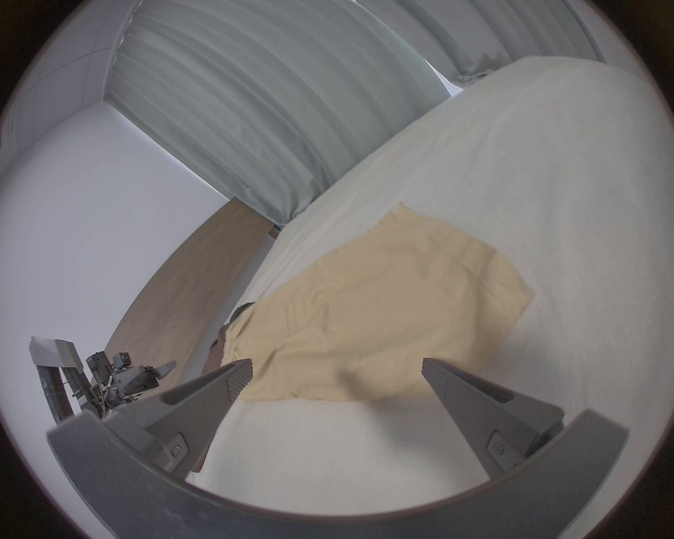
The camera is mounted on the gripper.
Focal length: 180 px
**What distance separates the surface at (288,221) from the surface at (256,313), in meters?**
roughly 1.110 meters

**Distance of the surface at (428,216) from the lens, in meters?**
It's about 0.223 meters away.

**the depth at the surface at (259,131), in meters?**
Depth: 0.896 meters.

